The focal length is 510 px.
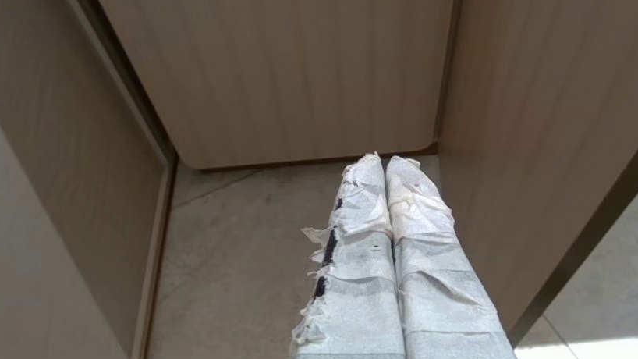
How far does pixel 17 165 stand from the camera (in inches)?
19.74

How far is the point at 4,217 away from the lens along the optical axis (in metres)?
0.475

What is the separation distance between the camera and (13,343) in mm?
471

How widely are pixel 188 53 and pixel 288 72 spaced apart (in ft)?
0.434

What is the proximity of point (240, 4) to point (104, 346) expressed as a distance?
45.3 centimetres

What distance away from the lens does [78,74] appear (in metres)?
0.634

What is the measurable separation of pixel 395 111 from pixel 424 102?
0.151 ft

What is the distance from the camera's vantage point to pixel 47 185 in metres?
0.548

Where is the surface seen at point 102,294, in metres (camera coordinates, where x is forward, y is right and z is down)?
(0.647, -0.273, 0.146)

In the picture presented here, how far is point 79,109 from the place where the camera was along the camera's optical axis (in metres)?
0.630

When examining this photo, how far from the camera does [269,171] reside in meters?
0.919

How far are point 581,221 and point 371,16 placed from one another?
0.429 meters

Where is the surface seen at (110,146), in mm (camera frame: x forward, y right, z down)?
(704, -282, -44)

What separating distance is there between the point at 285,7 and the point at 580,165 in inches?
17.21

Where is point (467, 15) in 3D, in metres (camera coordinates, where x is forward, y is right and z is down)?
(0.583, 0.171, -0.188)

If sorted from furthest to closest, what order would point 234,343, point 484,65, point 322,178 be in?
1. point 322,178
2. point 234,343
3. point 484,65

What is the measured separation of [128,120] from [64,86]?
0.581 ft

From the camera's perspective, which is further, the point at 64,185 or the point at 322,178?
the point at 322,178

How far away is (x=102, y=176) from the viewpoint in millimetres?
675

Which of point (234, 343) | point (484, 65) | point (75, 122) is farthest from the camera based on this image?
point (234, 343)

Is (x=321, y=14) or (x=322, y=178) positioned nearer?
(x=321, y=14)

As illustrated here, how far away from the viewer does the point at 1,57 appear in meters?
0.492

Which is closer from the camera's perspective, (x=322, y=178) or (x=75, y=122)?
(x=75, y=122)
